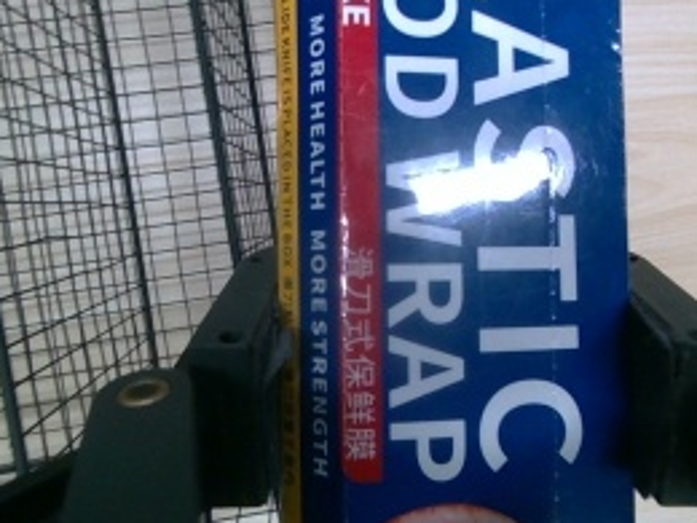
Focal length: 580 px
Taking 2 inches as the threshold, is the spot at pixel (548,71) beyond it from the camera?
Yes
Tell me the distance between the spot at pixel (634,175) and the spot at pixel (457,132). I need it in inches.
11.7 inches
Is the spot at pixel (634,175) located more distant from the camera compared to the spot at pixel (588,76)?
Yes
